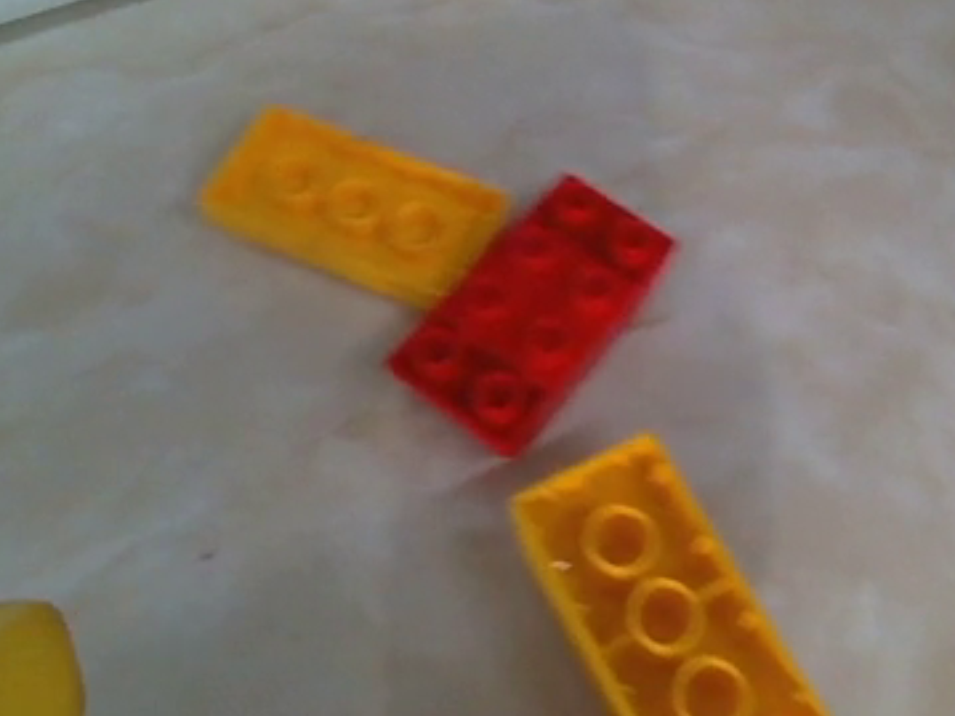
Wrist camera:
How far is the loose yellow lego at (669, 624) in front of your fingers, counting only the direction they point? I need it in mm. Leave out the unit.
76

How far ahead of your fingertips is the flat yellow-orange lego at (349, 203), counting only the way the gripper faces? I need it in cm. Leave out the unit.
15.7

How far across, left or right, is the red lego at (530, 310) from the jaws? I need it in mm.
14 to the left

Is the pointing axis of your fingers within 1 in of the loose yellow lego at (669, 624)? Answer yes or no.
no

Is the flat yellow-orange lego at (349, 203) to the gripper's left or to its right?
left

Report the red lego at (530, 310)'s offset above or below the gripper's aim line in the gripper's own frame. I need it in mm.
31 down

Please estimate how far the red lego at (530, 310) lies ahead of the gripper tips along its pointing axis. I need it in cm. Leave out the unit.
12.8

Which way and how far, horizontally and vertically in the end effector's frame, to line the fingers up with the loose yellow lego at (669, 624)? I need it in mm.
13 to the right, 69 down

